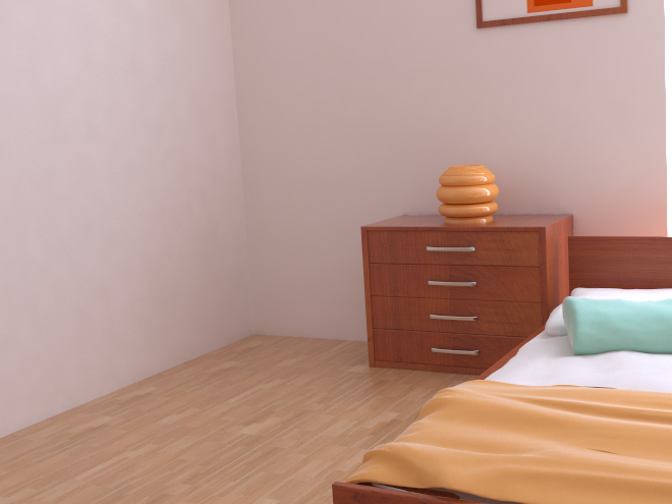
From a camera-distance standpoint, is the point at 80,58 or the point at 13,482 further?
the point at 80,58

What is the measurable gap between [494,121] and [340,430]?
1.57 metres

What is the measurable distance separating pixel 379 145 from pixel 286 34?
724 millimetres

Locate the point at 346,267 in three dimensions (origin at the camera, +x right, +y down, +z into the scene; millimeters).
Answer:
(53, 74, 4413)

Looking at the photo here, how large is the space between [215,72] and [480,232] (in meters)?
1.63

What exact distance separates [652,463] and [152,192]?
273 cm

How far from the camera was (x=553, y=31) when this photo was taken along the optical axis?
12.3ft

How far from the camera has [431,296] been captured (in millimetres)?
3765

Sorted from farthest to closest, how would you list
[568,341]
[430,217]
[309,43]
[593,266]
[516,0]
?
[309,43] > [430,217] > [516,0] > [593,266] > [568,341]

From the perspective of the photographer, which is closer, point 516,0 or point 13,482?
point 13,482

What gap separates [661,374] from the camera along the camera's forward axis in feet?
8.16

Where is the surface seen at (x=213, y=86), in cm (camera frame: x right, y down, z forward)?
(-59, -81, 441)

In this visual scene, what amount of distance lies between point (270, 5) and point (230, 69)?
14.9 inches

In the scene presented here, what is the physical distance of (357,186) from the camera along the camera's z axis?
432 centimetres

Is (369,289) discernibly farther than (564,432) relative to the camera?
Yes

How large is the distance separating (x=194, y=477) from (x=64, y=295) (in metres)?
1.13

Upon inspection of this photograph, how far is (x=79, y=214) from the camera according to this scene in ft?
12.0

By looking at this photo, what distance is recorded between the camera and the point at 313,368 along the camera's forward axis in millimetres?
4005

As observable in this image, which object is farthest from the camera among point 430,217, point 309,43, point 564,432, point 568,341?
point 309,43

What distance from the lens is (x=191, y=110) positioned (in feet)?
14.0

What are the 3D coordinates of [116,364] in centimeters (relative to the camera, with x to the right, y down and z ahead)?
(-92, 47, 386)

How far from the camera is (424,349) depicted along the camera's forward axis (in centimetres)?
382

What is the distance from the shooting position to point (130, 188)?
3920 millimetres
